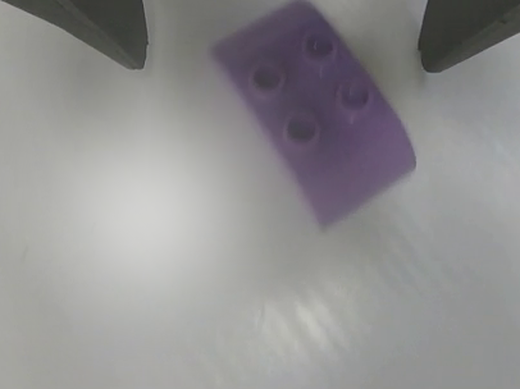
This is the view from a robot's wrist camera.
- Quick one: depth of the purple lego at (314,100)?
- 12.9 cm
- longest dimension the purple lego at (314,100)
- 5.8 cm
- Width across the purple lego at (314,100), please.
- 3.0 cm
